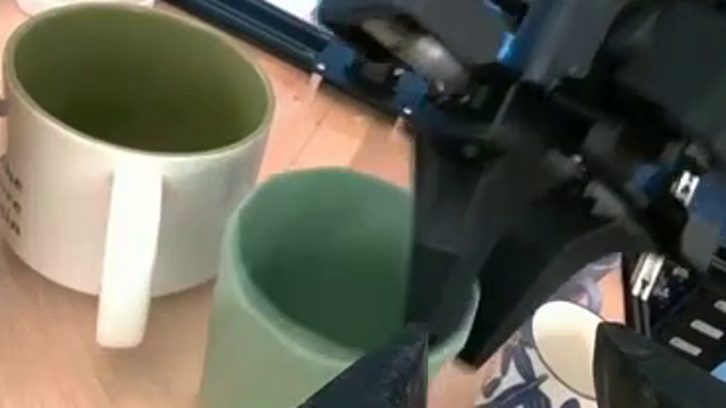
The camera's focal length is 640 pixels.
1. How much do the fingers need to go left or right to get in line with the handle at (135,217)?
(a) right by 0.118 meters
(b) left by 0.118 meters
(b) left by 0.118 meters
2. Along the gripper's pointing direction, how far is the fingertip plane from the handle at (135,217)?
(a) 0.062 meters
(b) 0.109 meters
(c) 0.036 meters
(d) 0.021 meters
(b) 0.109 meters
